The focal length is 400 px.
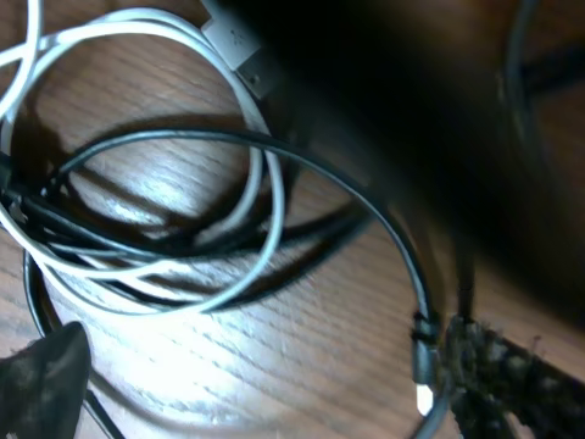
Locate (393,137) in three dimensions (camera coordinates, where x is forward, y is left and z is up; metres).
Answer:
(0.127, -0.031, 0.026)

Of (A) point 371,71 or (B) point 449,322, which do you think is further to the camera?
(B) point 449,322

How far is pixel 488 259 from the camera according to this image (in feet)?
0.452

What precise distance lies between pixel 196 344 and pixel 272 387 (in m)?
0.033

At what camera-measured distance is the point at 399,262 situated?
138 millimetres

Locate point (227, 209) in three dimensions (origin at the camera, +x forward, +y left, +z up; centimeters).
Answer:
(13.4, 2.2, 0.4)

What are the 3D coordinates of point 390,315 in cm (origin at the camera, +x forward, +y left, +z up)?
(14.3, -3.4, -3.4)

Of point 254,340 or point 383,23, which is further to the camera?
point 254,340

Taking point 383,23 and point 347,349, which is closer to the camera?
point 383,23

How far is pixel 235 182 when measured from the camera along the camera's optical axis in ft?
0.431

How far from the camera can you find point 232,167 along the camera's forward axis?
0.427 feet

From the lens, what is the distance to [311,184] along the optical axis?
0.132 metres

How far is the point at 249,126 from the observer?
0.125m

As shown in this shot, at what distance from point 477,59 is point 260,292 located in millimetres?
101

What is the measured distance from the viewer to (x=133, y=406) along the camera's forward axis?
15.5cm

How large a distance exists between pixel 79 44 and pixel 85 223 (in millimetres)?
59

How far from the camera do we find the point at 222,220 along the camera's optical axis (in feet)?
0.441

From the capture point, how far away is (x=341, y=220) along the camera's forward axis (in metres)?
0.135

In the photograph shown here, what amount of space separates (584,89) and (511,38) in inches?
1.06

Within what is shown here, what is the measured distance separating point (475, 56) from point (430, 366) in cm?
10.1

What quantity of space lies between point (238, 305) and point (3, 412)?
83 millimetres
